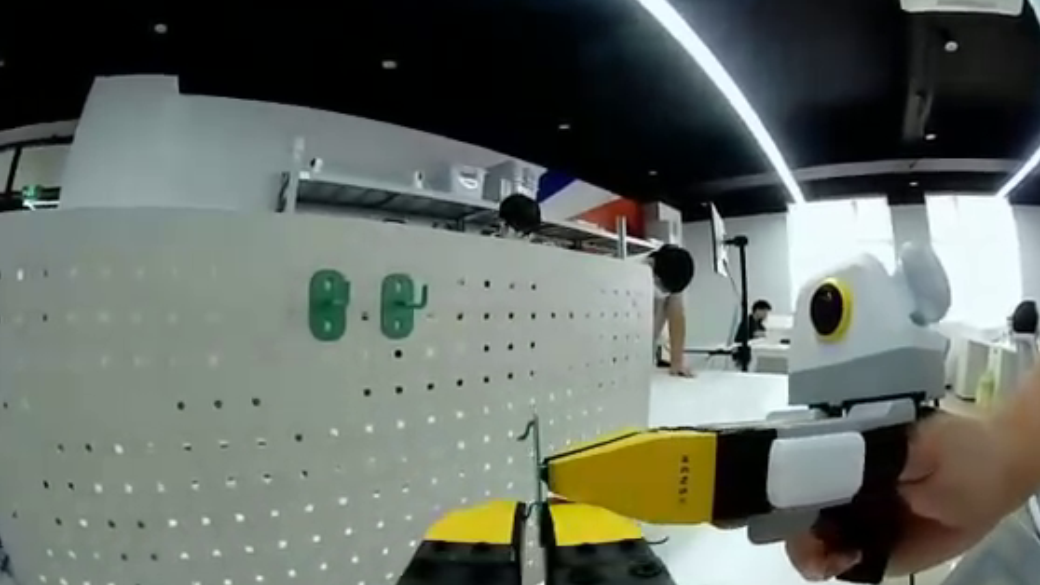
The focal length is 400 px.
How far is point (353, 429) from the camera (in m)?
0.241
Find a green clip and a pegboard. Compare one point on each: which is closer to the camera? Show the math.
Green clip: at (399, 306), depth ≈ 26.5 cm
Pegboard: at (205, 470), depth ≈ 16.8 cm
Comparison: 16.8 < 26.5
Answer: pegboard
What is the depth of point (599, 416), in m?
0.425
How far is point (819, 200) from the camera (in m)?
4.229
